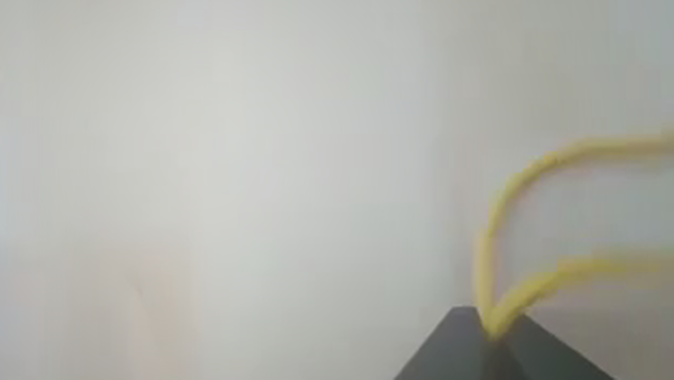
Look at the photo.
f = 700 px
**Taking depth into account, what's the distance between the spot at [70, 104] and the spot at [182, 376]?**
From the spot at [70, 104] to the spot at [182, 376] it is 6 cm.

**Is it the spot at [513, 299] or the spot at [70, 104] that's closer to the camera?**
Between the spot at [513, 299] and the spot at [70, 104], the one more in the foreground is the spot at [513, 299].

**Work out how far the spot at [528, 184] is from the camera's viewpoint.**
Seen from the camera, the spot at [528, 184] lies at a depth of 12 cm.

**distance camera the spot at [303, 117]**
The picture puts the spot at [303, 117] at a depth of 13 cm.

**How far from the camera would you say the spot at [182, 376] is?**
The spot at [182, 376] sits 12 cm from the camera.

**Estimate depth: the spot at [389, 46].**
Seen from the camera, the spot at [389, 46] lies at a depth of 13 cm.

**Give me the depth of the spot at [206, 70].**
The distance from the camera to the spot at [206, 70] is 14 cm.

